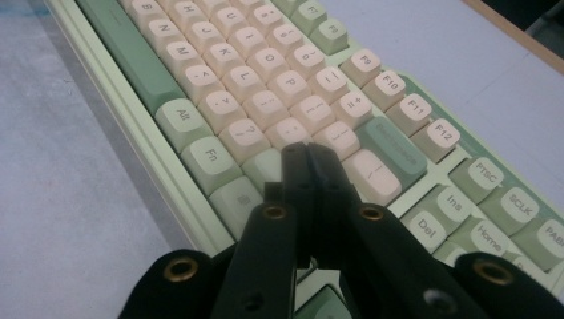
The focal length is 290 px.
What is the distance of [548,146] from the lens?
8.92 inches

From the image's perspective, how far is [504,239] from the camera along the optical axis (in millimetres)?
122

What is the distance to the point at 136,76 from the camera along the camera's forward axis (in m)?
0.133

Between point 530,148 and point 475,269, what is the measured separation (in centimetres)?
22.5

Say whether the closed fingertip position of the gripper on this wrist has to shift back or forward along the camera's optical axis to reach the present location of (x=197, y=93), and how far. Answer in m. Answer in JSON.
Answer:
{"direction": "forward", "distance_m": 0.022}

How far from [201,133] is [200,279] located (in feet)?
0.259

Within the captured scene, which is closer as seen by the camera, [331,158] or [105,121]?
[331,158]

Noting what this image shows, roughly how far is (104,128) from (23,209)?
0.048 meters

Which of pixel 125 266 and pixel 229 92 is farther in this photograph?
pixel 229 92

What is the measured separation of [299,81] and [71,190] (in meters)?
0.118

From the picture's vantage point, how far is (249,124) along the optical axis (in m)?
0.130

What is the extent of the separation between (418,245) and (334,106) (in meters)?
0.097

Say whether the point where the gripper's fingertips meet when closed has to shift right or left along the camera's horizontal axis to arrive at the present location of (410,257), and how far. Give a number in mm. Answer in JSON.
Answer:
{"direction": "right", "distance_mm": 17}

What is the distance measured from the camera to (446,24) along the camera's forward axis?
0.291 metres

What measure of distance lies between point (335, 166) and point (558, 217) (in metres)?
0.138

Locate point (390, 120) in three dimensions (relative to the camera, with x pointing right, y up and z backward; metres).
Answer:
(0.058, 0.021, -0.154)

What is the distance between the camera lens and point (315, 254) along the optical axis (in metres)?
0.082

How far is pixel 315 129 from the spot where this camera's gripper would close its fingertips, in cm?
3.5

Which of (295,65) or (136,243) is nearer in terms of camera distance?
(136,243)

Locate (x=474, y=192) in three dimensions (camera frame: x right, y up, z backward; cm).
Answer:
(9.2, -1.6, -13.7)

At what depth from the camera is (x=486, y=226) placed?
0.124m

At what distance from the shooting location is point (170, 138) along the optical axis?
0.412 feet

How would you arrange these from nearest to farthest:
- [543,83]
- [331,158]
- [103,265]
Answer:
[331,158] → [103,265] → [543,83]

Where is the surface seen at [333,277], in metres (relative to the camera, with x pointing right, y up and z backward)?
(0.019, -0.044, -0.108)

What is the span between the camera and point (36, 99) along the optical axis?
0.145 metres

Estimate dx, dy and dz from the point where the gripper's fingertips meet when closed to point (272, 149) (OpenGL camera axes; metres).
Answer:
(-0.013, 0.011, -0.015)

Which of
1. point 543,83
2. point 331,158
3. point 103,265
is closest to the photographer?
point 331,158
